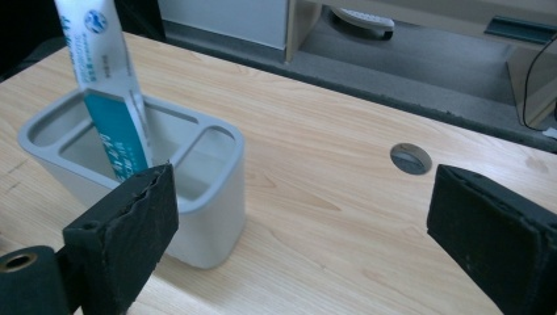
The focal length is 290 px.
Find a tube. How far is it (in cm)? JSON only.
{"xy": [109, 99], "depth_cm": 19.5}
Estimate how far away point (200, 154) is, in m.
0.214
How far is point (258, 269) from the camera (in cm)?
25.3
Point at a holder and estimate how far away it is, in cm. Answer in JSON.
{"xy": [218, 197], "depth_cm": 17.7}
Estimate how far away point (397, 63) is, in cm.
154.2
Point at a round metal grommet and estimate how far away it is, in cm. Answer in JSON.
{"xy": [410, 158], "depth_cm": 36.0}
